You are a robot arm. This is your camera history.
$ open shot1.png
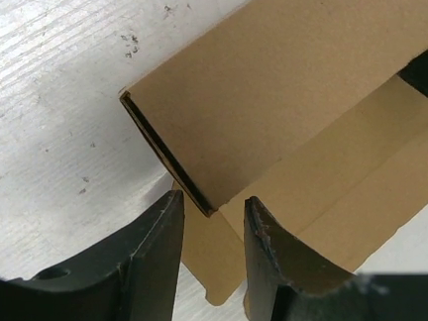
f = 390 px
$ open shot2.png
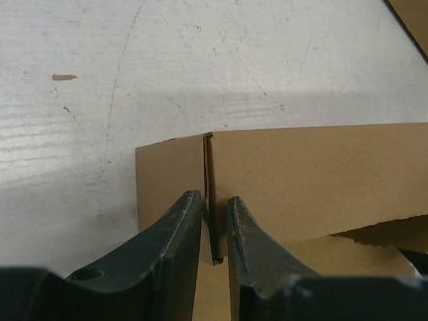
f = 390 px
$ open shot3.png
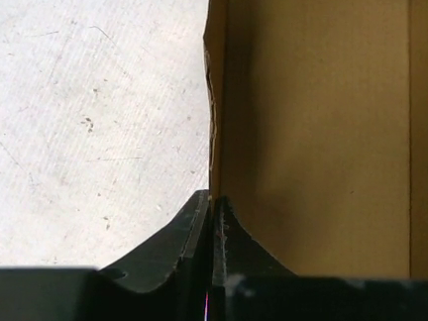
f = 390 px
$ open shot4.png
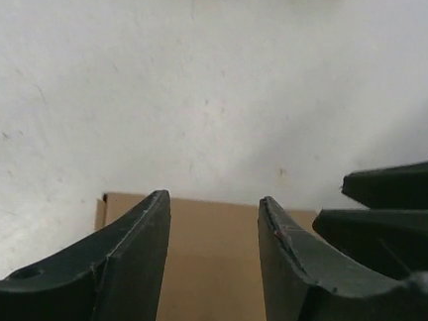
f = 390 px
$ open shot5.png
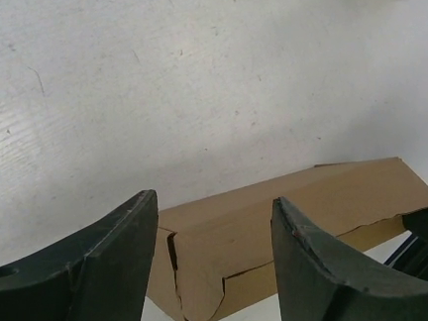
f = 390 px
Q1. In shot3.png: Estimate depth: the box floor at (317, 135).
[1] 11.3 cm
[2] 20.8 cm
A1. [2] 20.8 cm

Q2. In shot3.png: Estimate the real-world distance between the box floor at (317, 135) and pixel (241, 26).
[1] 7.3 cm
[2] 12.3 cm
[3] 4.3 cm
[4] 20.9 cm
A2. [1] 7.3 cm

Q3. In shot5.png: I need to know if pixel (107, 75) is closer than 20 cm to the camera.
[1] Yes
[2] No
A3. [2] No

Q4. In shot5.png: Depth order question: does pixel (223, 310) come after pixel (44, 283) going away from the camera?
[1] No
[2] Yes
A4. [2] Yes

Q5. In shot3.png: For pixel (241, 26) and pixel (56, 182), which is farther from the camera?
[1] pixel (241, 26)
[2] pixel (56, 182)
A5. [2] pixel (56, 182)

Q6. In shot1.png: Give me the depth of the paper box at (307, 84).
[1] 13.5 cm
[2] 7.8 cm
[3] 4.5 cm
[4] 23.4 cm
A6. [1] 13.5 cm

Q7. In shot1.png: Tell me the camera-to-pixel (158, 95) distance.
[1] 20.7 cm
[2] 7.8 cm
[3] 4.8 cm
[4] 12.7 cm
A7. [4] 12.7 cm

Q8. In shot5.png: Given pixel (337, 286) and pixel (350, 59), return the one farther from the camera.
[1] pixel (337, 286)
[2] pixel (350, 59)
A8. [2] pixel (350, 59)

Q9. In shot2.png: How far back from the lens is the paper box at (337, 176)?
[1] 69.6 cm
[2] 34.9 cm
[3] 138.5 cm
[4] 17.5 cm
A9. [4] 17.5 cm

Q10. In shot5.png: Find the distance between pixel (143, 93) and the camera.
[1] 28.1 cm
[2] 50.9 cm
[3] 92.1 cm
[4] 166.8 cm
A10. [1] 28.1 cm

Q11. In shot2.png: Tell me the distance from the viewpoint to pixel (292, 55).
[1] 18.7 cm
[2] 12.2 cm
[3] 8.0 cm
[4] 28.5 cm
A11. [4] 28.5 cm

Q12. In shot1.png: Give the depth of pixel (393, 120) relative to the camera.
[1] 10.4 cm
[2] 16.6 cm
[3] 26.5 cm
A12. [3] 26.5 cm

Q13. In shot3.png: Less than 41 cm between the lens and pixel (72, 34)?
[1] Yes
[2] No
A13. [1] Yes

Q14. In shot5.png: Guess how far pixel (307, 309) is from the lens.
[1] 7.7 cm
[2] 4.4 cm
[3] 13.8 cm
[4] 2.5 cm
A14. [1] 7.7 cm

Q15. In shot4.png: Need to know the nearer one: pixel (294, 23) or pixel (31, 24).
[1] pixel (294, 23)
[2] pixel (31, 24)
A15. [2] pixel (31, 24)

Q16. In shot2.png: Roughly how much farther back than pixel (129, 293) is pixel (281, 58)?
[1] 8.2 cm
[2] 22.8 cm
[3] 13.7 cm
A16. [2] 22.8 cm

